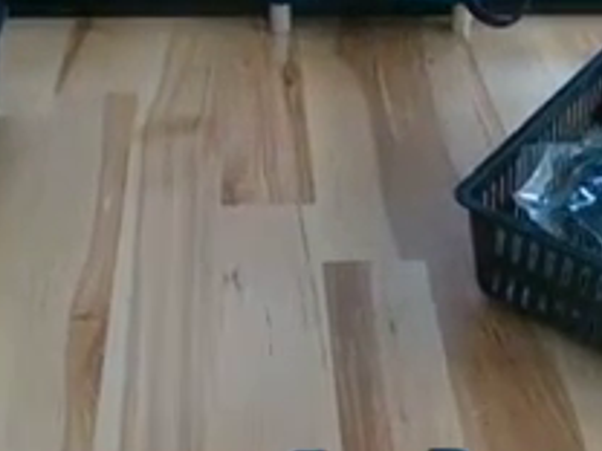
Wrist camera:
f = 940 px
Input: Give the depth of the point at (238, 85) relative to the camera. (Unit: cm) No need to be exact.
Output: Depth: 51cm.
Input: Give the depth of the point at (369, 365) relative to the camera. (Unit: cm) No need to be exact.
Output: Depth: 36cm.
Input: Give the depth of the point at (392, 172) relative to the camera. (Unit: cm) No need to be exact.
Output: Depth: 46cm.
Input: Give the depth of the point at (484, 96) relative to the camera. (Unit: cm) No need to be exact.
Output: Depth: 51cm.
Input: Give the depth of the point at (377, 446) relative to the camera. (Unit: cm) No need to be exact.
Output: Depth: 33cm.
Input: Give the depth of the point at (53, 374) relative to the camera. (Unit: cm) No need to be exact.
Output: Depth: 35cm.
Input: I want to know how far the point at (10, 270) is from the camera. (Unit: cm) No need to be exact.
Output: About 40cm.
